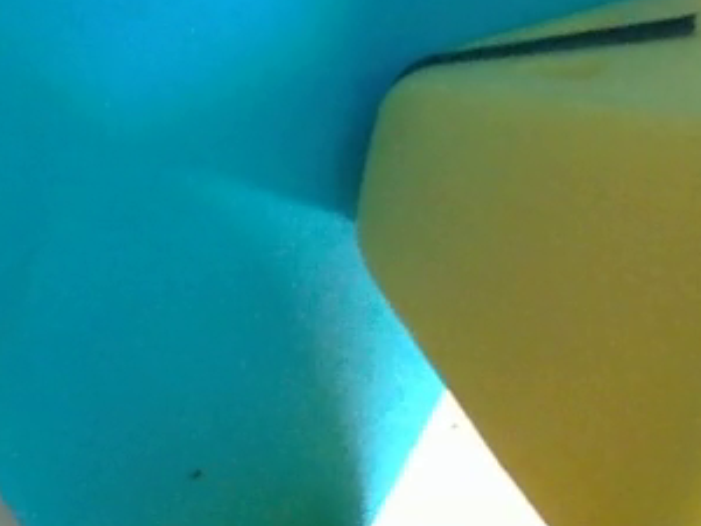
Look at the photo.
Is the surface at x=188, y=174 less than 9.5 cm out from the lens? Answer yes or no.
Yes.
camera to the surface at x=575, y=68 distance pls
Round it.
6 cm.
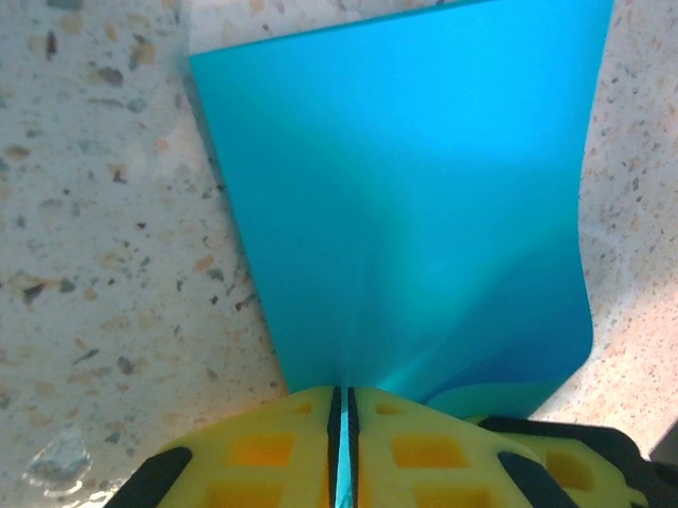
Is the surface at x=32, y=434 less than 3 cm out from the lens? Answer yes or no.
No.
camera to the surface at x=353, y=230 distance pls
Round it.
8 cm.
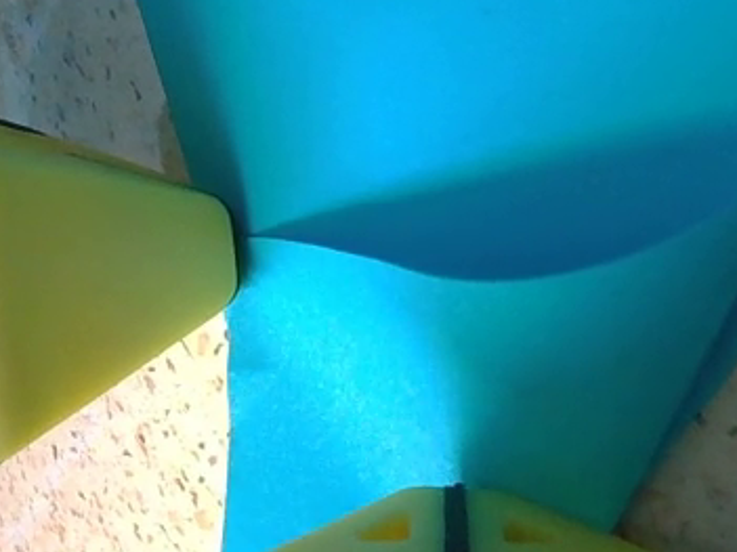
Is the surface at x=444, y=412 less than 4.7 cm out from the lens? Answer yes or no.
No.
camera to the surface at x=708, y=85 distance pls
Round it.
6 cm.
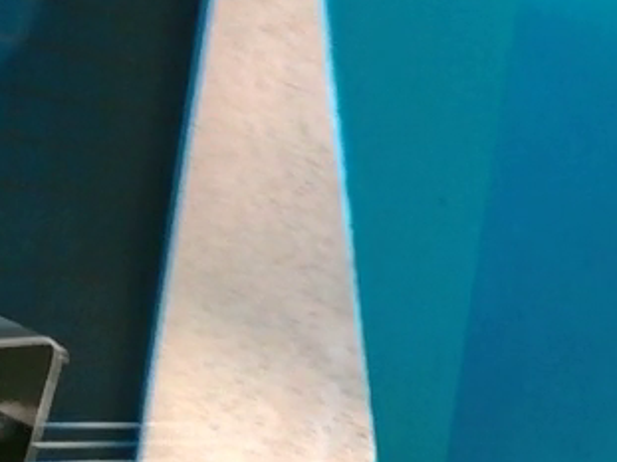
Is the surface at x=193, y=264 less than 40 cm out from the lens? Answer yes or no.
No.
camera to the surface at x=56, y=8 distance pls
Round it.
64 cm.
